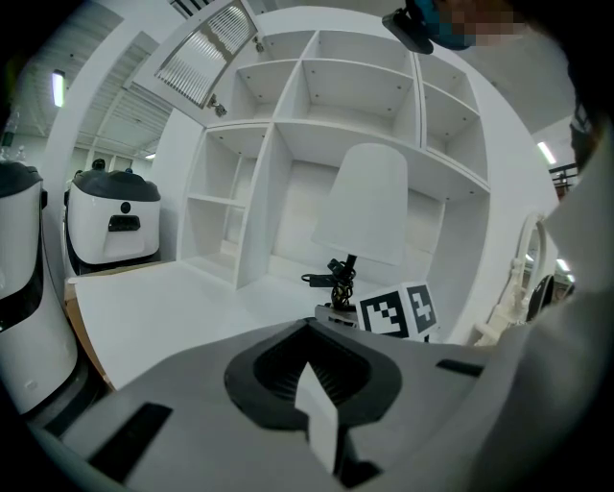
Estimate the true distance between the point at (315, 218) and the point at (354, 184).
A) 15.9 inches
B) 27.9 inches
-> A)
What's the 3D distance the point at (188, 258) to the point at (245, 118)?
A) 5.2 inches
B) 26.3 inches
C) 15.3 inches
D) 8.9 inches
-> B)
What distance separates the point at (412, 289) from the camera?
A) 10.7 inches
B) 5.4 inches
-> B)
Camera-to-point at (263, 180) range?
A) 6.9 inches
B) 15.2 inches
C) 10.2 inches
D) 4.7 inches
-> B)
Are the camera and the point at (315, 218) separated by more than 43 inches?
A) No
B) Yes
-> A)
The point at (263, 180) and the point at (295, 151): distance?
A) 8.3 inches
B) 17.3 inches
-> A)
